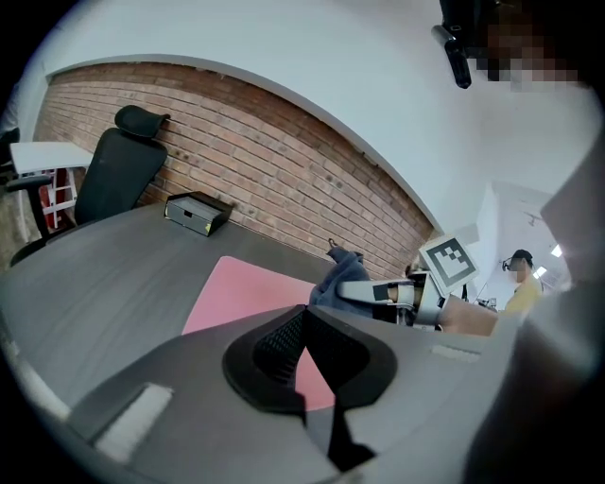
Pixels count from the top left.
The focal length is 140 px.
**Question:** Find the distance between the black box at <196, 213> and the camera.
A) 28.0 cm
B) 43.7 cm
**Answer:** B

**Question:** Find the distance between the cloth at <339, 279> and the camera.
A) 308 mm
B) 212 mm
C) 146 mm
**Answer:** B

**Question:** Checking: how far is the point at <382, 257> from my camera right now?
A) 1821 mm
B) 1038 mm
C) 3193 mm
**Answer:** B

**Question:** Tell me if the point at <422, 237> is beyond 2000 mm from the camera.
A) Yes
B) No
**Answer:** B

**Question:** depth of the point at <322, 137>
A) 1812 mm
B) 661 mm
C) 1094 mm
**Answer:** B

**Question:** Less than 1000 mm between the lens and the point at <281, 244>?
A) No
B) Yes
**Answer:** B

